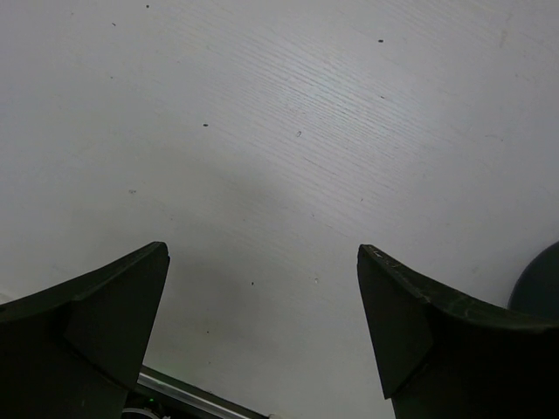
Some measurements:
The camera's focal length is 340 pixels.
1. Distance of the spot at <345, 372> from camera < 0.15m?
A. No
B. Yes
A
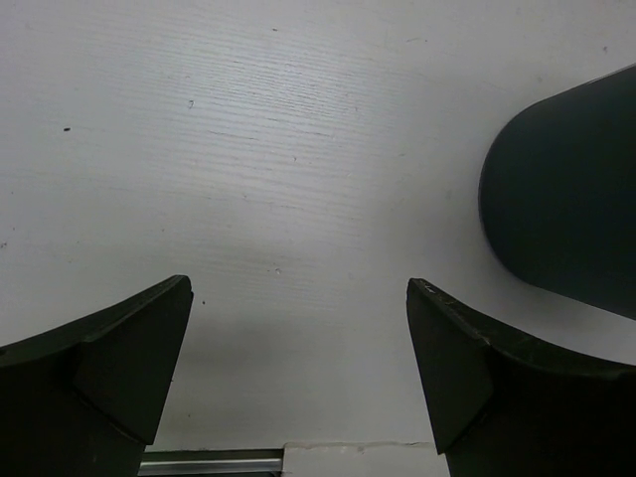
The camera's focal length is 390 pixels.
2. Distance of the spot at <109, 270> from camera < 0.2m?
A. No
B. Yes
A
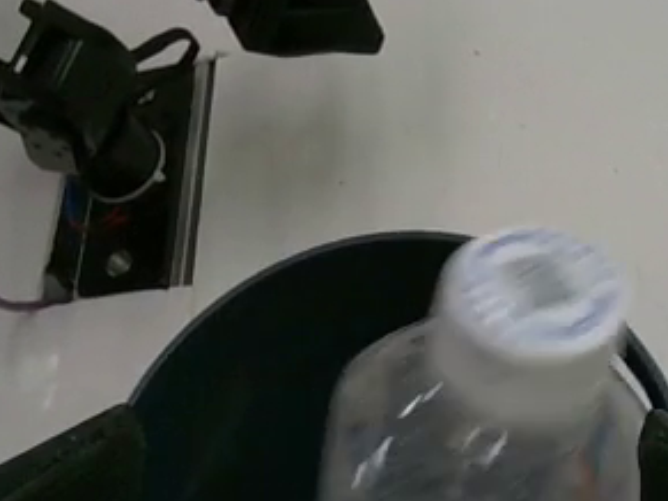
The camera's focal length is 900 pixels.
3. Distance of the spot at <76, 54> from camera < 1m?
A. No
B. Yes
B
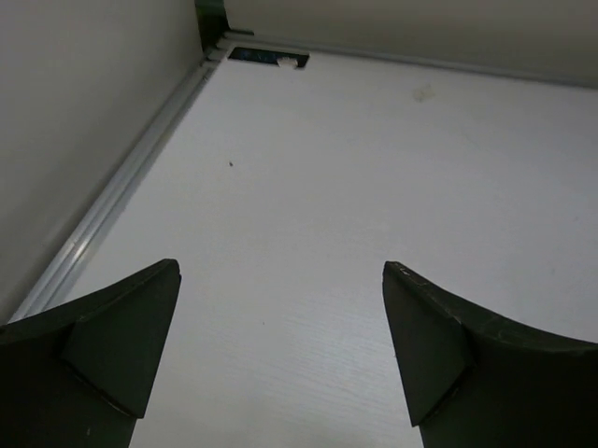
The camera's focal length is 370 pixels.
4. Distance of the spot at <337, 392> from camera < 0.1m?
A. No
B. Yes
A
